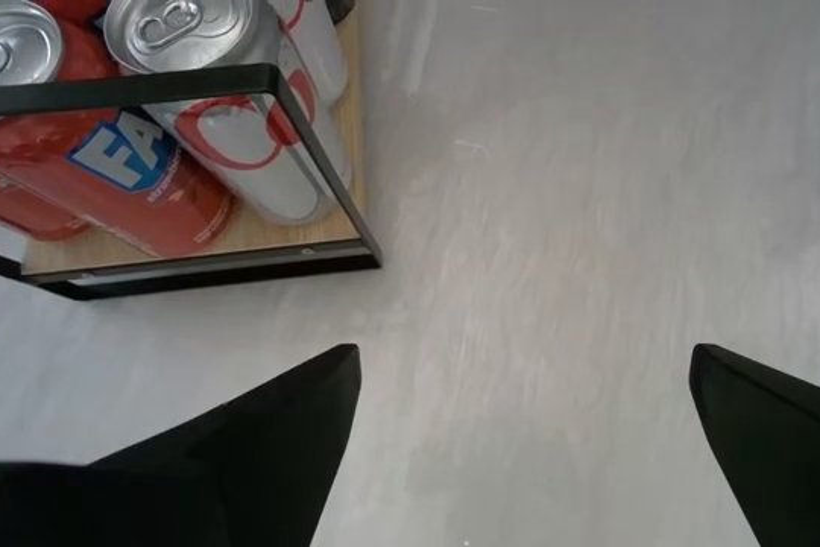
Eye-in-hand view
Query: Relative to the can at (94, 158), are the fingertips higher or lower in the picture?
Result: lower
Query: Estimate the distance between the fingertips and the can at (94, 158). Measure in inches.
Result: approx. 7.4 in
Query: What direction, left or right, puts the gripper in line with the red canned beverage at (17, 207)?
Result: left
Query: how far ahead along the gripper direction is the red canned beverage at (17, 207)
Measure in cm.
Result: approx. 13.8 cm
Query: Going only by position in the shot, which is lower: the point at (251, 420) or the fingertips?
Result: the point at (251, 420)
